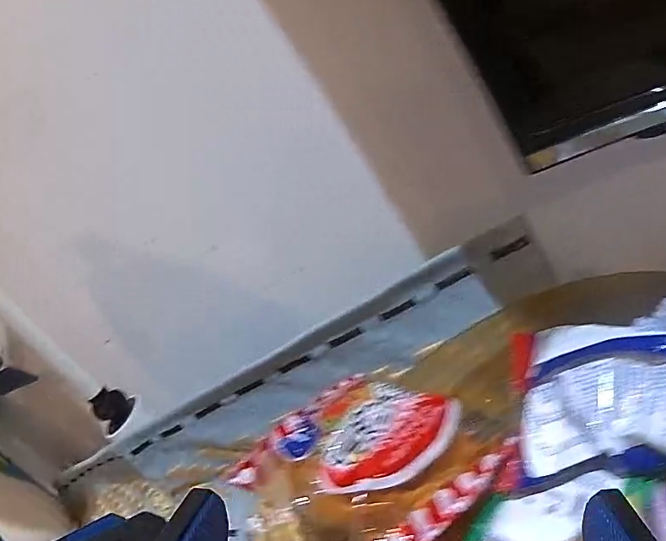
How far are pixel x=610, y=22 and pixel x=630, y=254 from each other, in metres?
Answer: about 0.208 metres
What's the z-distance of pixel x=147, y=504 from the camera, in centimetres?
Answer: about 46.0 centimetres
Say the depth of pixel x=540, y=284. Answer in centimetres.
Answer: about 29.9 centimetres
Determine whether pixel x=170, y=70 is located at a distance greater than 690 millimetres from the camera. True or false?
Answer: false
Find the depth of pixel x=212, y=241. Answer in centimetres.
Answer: about 38.2 centimetres
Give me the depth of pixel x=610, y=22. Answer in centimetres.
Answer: about 16.2 centimetres
